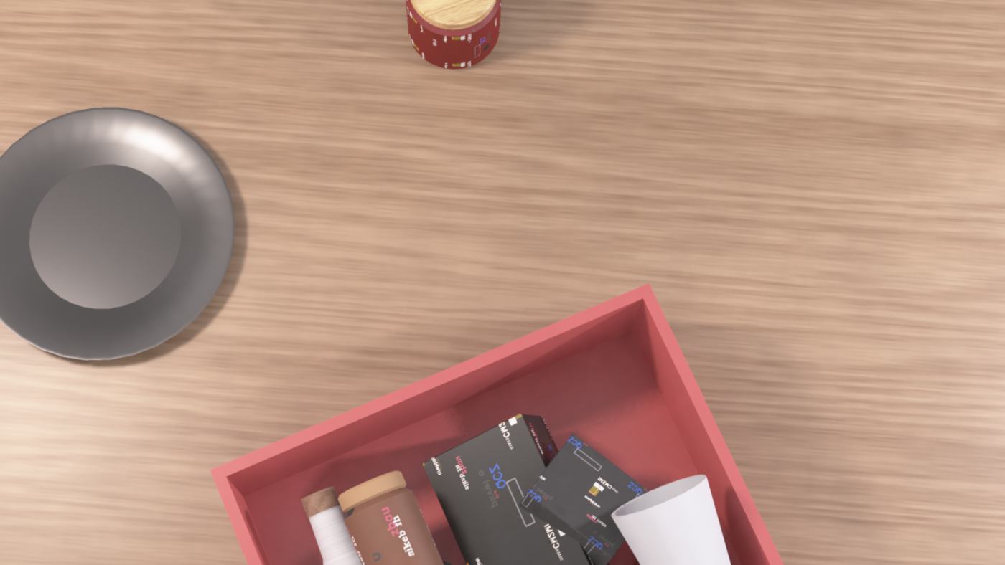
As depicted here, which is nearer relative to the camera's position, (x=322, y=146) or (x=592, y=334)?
(x=592, y=334)

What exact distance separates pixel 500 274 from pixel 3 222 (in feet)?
1.504

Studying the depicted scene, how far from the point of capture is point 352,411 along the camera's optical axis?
1475mm

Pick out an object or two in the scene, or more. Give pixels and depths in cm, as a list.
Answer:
- plate [110,233]: 163.2 cm

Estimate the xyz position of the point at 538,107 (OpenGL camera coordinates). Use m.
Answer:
(0.034, 0.166, -1.677)

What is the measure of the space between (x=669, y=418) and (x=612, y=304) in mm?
152

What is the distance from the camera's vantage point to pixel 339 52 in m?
1.687

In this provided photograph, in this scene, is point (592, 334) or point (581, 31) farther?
point (581, 31)

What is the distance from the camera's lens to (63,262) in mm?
1624

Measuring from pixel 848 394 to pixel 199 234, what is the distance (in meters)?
0.610

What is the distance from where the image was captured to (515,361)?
1.527m

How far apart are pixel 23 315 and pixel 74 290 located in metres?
0.051

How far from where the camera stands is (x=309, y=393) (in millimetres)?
1601

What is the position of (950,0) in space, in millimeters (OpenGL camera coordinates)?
(433, 273, -1715)

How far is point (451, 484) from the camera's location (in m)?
1.514

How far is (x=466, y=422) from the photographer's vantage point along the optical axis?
1.594 m

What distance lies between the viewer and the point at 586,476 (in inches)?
58.65
